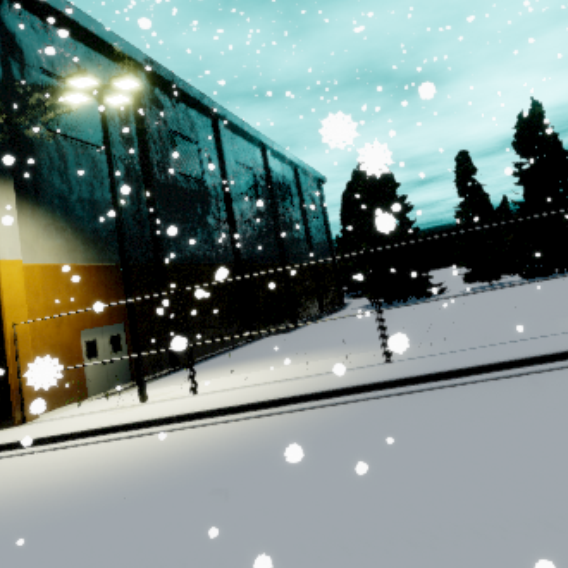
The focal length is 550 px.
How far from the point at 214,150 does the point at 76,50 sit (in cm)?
1378

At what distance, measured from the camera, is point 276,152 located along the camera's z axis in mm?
48656

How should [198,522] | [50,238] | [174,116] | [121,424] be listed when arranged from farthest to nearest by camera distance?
[174,116]
[50,238]
[121,424]
[198,522]

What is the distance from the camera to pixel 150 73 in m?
28.5

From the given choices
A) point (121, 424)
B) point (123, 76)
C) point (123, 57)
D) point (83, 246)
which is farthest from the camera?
point (123, 57)

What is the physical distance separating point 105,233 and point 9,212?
5.75m

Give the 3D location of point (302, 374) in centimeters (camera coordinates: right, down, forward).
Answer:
(58, 241, 1604)

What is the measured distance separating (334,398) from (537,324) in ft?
23.5

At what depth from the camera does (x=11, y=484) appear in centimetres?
1177

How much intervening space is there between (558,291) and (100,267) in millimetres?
21263

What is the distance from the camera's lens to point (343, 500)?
6902mm

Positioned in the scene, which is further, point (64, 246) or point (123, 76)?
point (64, 246)

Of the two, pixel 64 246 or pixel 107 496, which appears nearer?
pixel 107 496

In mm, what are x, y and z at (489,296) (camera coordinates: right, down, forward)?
(12389, 649, 32353)

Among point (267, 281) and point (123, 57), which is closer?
point (123, 57)

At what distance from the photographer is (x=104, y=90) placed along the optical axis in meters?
17.5

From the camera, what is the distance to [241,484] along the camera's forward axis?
842 centimetres

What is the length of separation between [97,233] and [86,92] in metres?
7.37

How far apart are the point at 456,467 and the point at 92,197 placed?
20365 mm

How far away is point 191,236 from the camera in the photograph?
105ft

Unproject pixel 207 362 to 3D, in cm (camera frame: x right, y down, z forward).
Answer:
(-355, 354, 2803)

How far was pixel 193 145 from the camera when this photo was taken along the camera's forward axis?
113 ft

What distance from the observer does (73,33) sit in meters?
23.5
